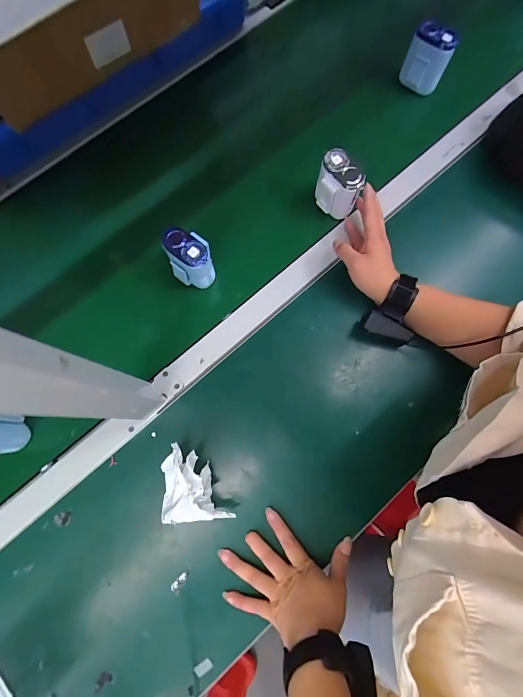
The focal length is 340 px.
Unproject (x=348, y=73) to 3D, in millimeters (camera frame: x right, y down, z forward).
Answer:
(155, -490, 607)

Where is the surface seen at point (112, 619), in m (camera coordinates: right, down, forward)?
(-0.187, 0.338, 0.425)

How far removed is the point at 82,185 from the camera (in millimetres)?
658

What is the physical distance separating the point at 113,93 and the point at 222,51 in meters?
0.222

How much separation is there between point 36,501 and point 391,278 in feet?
1.869

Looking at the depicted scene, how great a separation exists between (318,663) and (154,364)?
0.484 meters

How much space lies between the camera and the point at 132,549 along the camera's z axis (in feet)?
1.456

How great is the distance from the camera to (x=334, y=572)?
0.415 metres

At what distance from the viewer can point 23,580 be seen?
1.426ft

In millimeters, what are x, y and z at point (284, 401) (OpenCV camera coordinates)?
(35, 81, 520)

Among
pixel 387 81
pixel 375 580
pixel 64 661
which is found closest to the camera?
pixel 64 661

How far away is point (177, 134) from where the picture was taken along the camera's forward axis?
26.47 inches

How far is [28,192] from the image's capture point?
60.4 centimetres

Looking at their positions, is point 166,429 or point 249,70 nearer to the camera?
point 166,429

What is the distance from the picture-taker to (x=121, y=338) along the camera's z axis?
0.603 meters

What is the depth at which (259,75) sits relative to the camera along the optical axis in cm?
67.4

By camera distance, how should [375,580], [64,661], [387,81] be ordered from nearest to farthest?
1. [64,661]
2. [375,580]
3. [387,81]

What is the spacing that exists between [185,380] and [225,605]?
11.47 inches

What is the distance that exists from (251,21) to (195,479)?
31.11 inches

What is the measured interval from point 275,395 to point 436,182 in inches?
17.66

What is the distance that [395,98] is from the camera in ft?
1.970

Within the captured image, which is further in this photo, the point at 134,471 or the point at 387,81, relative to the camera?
the point at 387,81

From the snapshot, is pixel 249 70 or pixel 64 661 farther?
pixel 249 70
